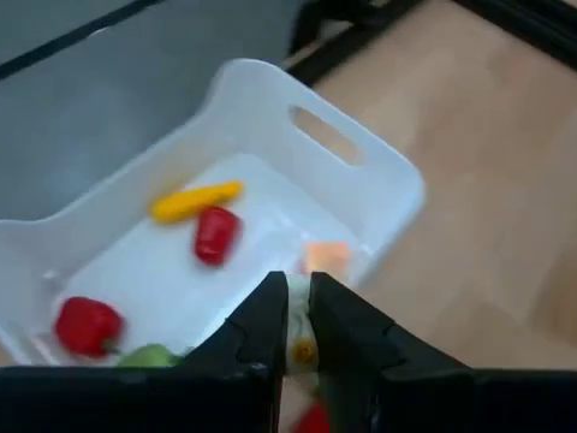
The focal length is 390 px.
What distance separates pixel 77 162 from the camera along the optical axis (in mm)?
1171

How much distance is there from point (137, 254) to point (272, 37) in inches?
57.25

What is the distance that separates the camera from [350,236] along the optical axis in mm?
277

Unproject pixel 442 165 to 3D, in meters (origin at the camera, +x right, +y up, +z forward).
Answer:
(0.128, 0.042, 0.331)

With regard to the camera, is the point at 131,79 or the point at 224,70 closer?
the point at 224,70

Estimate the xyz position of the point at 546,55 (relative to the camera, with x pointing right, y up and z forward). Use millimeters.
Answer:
(275, 172, 432)

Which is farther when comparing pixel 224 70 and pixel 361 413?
pixel 224 70

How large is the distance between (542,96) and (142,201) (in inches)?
15.39

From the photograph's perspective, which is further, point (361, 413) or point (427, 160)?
point (427, 160)

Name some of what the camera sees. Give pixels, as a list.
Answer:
- bin [360, 156]

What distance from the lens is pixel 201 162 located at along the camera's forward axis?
0.273 meters

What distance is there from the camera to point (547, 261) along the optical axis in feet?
0.983

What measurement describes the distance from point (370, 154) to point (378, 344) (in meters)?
0.175

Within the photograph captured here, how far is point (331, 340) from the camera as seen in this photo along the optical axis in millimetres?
80

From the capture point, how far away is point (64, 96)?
1.285m

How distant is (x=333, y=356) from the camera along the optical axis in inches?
3.14

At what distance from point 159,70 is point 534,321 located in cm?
143.4

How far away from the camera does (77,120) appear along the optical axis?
1.243 meters
